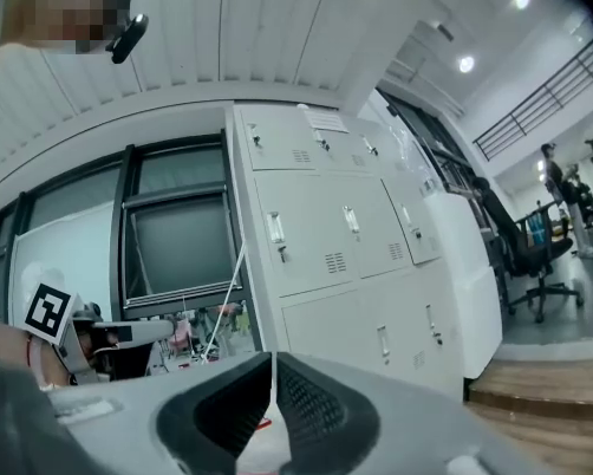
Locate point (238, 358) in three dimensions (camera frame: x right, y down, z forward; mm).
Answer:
(-33, 70, 85)

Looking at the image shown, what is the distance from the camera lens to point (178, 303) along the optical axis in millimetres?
960

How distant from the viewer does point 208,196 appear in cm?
136.2

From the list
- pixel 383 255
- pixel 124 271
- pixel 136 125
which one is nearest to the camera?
pixel 383 255

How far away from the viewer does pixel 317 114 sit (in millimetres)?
898

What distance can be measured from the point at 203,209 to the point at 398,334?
153.7cm

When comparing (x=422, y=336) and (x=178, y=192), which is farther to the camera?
(x=178, y=192)

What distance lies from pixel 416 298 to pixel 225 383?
80.3cm

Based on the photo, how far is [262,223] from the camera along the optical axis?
556 millimetres

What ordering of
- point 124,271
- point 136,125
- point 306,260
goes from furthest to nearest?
point 136,125
point 124,271
point 306,260

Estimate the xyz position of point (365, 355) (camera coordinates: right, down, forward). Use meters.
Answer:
(0.237, 0.372, 0.493)

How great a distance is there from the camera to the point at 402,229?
0.745m

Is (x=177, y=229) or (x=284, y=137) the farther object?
(x=177, y=229)

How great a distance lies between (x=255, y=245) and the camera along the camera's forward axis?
1.843 ft

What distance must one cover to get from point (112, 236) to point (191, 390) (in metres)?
1.559

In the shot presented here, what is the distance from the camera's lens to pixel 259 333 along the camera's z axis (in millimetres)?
1014

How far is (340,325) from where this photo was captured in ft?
1.662

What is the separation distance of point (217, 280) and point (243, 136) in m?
1.001

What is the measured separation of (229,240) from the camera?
1219mm

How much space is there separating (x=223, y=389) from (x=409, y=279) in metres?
0.785

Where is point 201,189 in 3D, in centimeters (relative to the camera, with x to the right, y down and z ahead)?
(-74.1, -40.0, 128.9)

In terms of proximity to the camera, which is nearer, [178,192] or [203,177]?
[178,192]

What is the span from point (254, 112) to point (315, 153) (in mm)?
360
